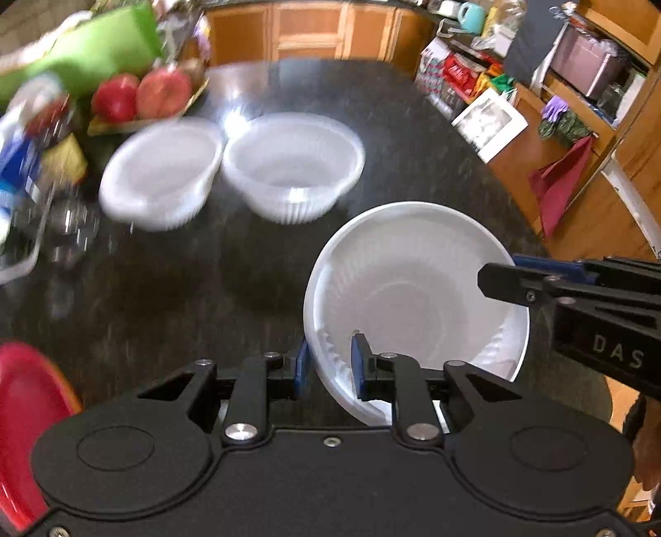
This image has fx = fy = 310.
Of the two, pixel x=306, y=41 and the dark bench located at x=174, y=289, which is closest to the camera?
dark bench located at x=174, y=289

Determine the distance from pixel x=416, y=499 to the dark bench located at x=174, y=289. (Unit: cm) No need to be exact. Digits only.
26

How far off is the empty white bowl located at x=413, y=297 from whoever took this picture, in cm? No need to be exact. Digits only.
20

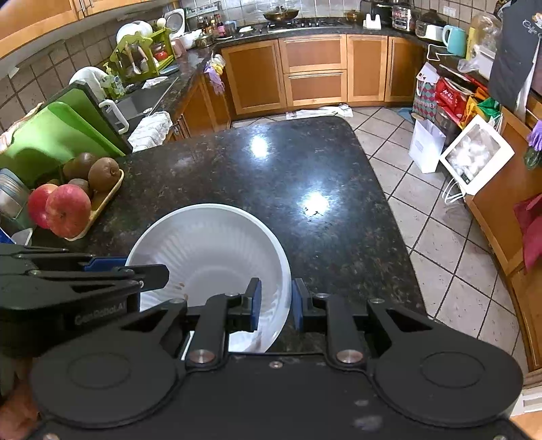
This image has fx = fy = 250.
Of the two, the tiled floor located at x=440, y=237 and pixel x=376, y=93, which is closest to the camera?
tiled floor located at x=440, y=237

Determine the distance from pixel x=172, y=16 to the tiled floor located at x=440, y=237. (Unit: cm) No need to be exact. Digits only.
283

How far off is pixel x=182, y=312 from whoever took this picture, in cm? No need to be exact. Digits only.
8

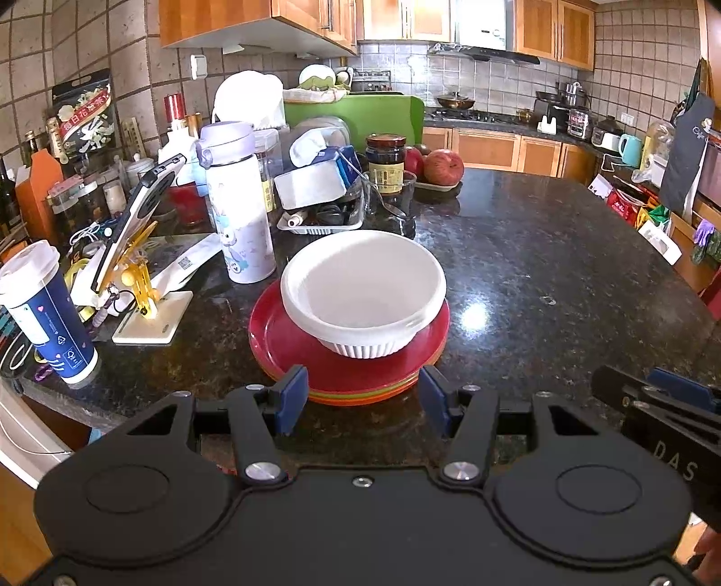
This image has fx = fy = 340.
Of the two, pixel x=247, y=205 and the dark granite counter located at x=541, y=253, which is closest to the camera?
pixel x=247, y=205

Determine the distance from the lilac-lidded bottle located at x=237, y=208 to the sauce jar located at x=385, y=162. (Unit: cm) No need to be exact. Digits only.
26

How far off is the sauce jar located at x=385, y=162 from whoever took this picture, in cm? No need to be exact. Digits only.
51

